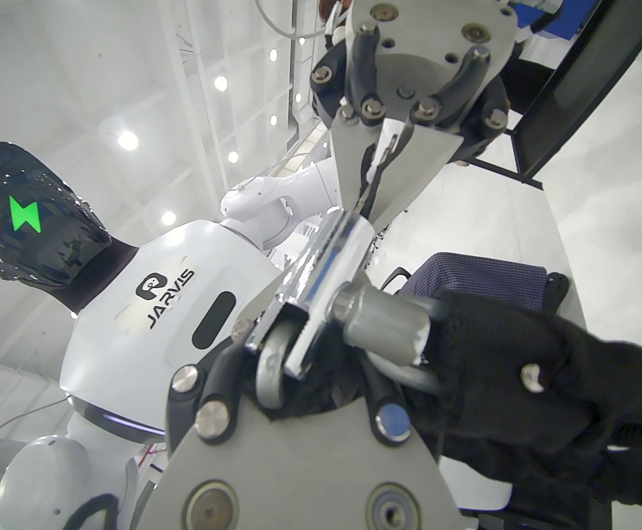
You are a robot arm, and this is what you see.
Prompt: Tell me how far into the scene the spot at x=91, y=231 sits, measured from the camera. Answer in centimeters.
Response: I'd estimate 35.3 centimeters.

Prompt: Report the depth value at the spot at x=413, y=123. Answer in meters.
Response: Close to 0.090 meters.

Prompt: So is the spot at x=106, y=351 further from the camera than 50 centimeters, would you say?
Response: No.

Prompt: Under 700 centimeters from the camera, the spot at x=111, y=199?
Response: Yes.

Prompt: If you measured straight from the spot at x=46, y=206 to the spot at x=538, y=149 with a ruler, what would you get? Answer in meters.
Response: Around 1.420 meters.

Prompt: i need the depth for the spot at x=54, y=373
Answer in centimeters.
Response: Roughly 370.7 centimeters.

